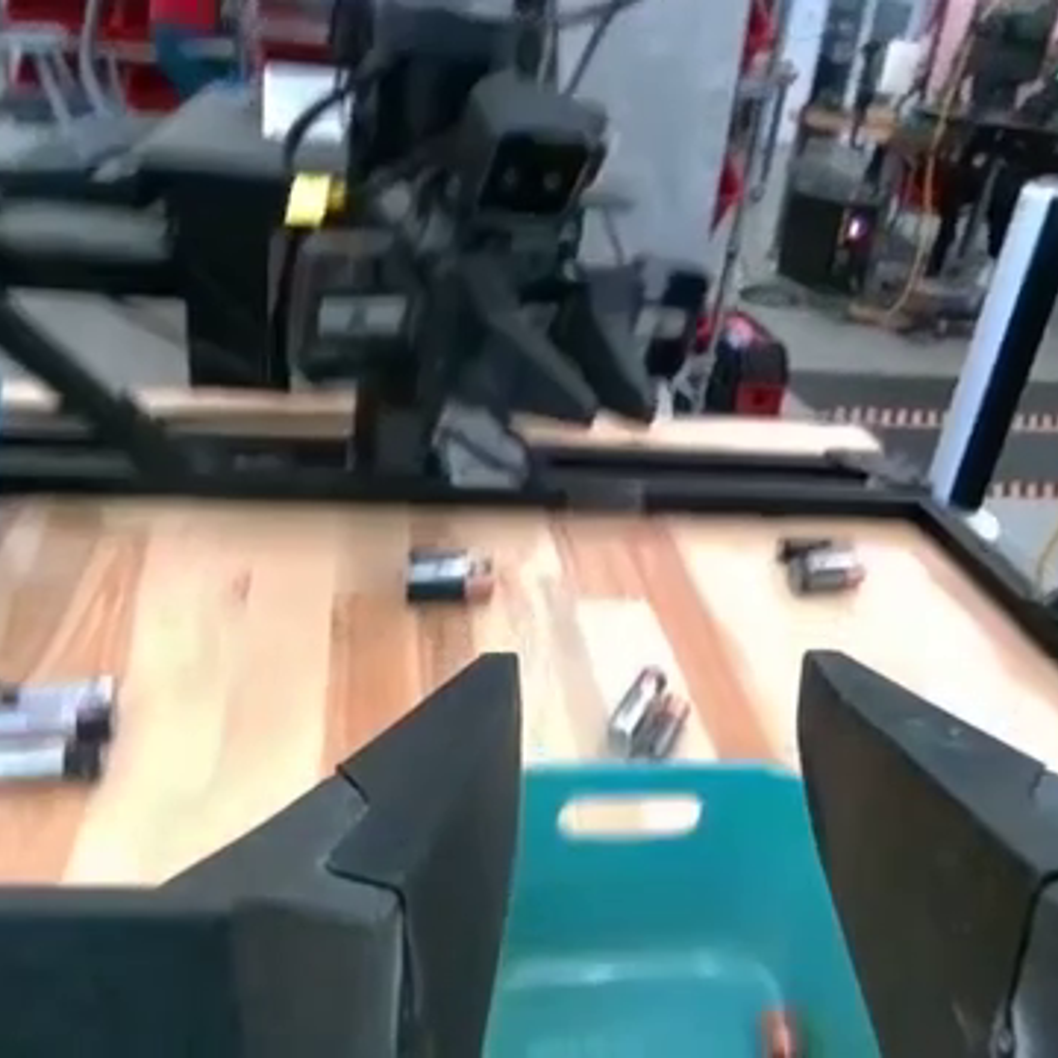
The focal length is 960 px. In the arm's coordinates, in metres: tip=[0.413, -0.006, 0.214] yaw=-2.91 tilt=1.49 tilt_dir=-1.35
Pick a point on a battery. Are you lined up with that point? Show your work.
Battery: pixel (448, 577)
Where the gripper would land if lowered straight down: below the image
Offset right in the image ≈ -0.050 m
Offset up in the image ≈ 0.368 m
Image right, in the arm's axes = (cos(yaw), sin(yaw)) = (cos(-2.91), sin(-2.91)) = (-0.973, -0.230)
Image up, in the arm's axes = (-sin(yaw), cos(yaw)) = (0.230, -0.973)
Move = offset right · image right + offset up · image up = -0.050 · (-0.973, -0.230) + 0.368 · (0.230, -0.973) = (0.133, -0.347) m
New position = tip + move = (0.413, -0.006) + (0.133, -0.347) = (0.546, -0.353) m
Distance to move = √(0.133² + (-0.347)²) = 0.372 m
Lined up (within 0.02 m)? 0.372 ≥ 0.02, so no
